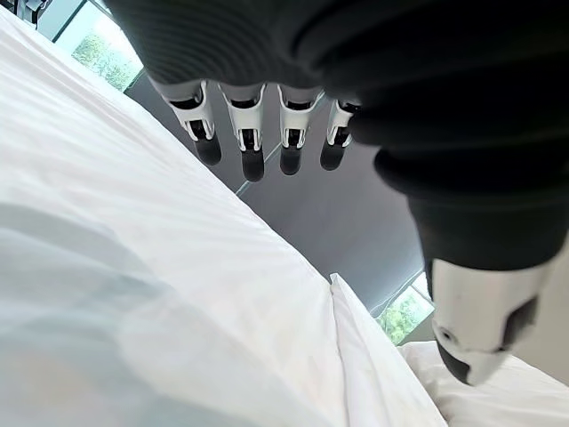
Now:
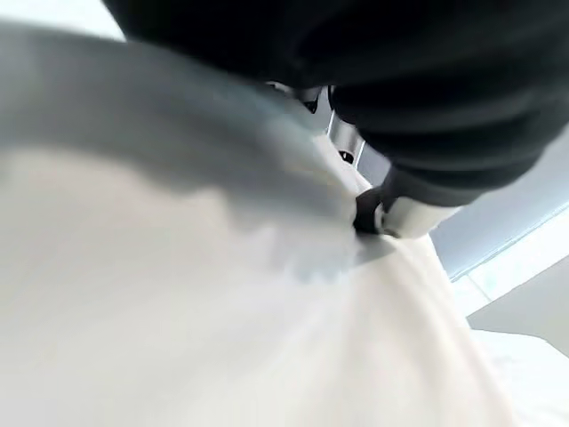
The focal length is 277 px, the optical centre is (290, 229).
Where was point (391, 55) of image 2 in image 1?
on the gripper
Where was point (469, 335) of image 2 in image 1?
[388, 419]
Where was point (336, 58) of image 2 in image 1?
on the gripper
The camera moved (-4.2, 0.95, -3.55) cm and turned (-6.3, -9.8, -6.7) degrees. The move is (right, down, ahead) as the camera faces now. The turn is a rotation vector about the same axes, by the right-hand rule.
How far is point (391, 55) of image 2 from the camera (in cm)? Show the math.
In image 1: it moves with the camera, so can't triangulate
Estimated depth ≈ 5.8 cm
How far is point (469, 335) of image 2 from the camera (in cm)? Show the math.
In image 1: (388, 419)
Lens distortion: small
Without the rotation = (388, 419) rotated by (6.3, 9.8, 6.7) degrees = (414, 401)
Parallax in y = 401 − 335 = 66 px
Pixels from centre = 401 − 229 = 172 px
Depth = (focal length × move down − pixels from centre × move ahead) / parallax = (277 × 0.95 − 172 × (-3.55)) / 66 = (263.15 − (-610.6)) / 66 = 873.75 / 66 = 13.2 cm
